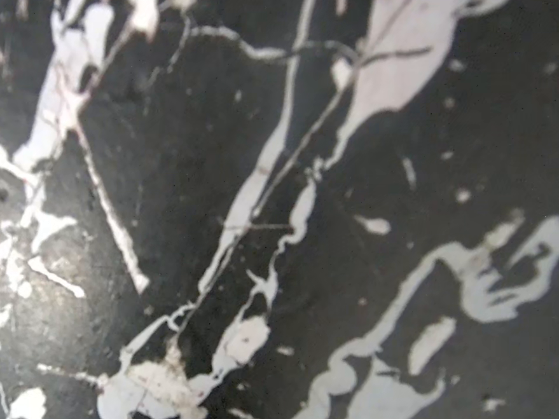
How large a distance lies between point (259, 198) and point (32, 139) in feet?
0.132

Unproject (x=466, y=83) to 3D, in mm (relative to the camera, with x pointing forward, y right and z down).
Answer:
(80, 27, -17)

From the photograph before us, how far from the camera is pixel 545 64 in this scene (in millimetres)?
82

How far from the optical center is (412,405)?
9.3 cm

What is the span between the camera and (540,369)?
96 mm

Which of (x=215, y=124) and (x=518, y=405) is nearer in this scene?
(x=215, y=124)

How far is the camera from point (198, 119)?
0.236 ft

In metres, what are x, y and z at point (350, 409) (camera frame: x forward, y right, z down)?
(0.091, 0.014, 0.039)

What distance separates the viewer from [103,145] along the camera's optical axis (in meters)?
0.070

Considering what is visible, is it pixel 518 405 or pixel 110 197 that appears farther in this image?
pixel 518 405

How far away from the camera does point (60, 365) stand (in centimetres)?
7.6

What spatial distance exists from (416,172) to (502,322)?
33 millimetres

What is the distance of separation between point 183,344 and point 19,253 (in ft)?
0.117

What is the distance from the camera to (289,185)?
0.255 ft

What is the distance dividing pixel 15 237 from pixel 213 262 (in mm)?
37

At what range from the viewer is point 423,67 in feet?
0.255

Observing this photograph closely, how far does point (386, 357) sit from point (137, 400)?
0.167 ft

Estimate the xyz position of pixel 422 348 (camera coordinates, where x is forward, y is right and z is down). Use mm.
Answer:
(90, 27, 26)

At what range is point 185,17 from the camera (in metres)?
0.068

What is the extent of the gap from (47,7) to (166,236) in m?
0.039
